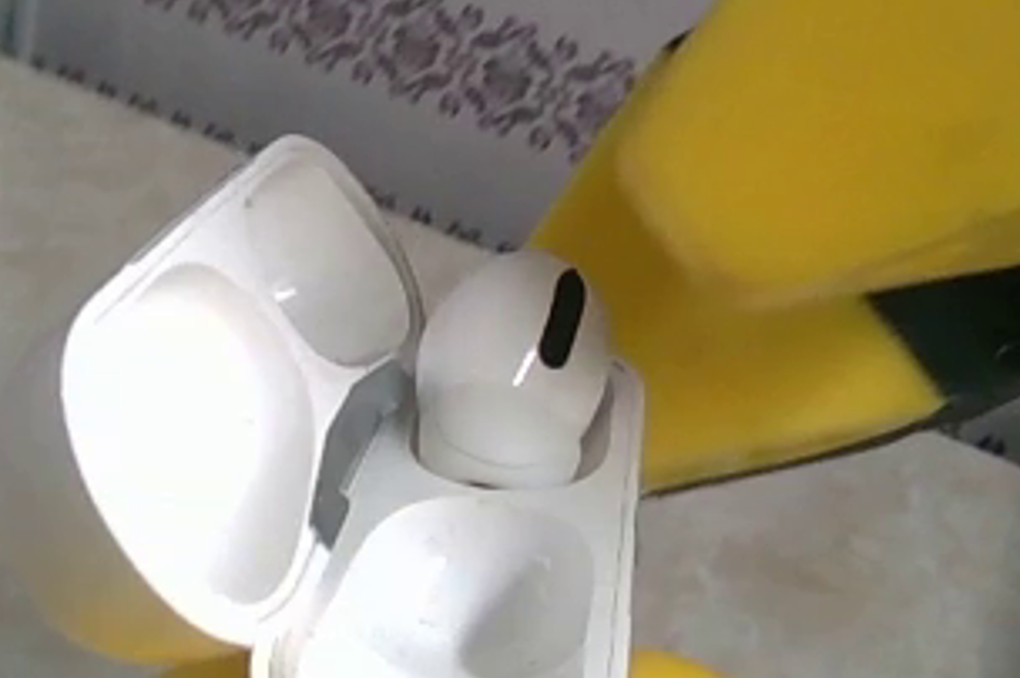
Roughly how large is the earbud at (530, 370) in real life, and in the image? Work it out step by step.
Real size ≈ 1.5 cm
Edge pixels: (417, 370), (605, 370)
Size in pixels = 605 − 417 = 188 px
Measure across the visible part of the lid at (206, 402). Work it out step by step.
Real size ≈ 2.0 cm
Edge pixels: (101, 289), (311, 515)
Size in pixels = √((311 − 101)² + (515 − 289)²) = 309 px
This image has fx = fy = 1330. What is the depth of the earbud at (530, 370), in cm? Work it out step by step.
Depth = focal length × real size ÷ size in pixels = 1330 × 1.5 ÷ 188 = 10.6 cm
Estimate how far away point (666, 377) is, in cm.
15.4
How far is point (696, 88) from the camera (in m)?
0.087
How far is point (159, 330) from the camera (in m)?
0.080
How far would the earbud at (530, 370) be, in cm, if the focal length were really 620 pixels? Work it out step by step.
Depth = focal length × real size ÷ size in pixels = 620 × 1.5 ÷ 188 = 4.9 cm
